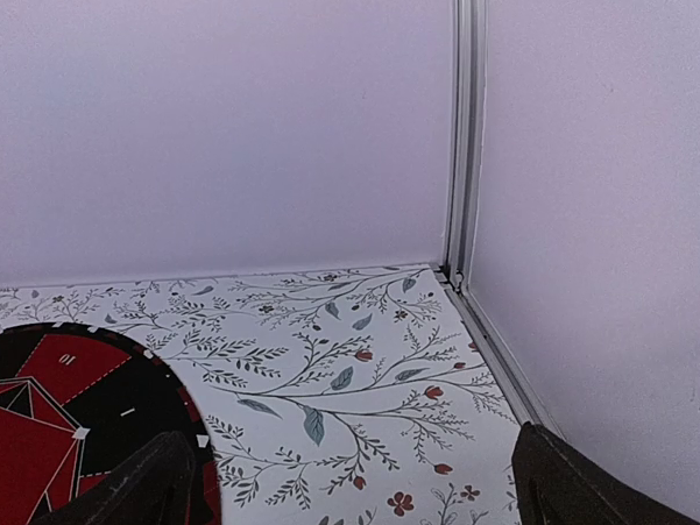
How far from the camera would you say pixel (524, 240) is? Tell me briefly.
I'd estimate 360 mm.
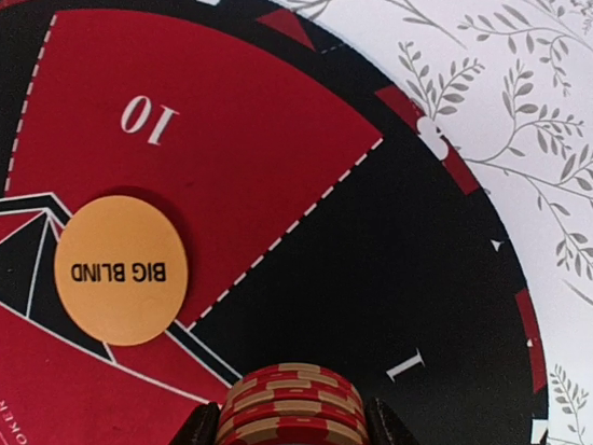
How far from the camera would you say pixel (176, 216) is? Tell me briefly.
I'd estimate 111 mm.
